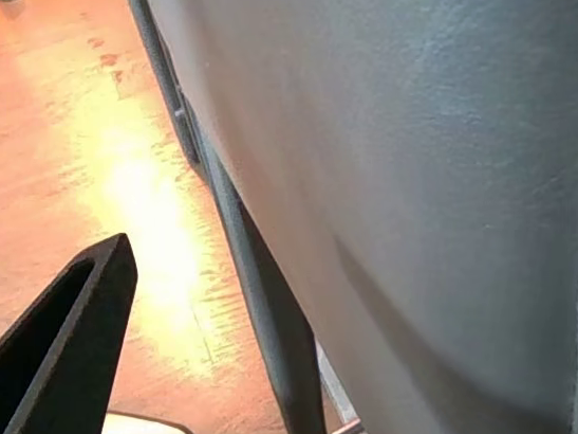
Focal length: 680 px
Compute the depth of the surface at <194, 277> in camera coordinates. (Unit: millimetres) Roughly 986 millimetres from the viewpoint.
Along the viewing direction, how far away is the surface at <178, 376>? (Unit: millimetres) Close to 867 millimetres.
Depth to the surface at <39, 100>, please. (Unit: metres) It's 1.433 metres away.
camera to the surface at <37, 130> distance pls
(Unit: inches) 53.2 inches from the camera.
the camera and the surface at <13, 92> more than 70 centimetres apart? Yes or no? yes
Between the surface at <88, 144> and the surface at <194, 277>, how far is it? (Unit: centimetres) Best guess: 42.8 centimetres.
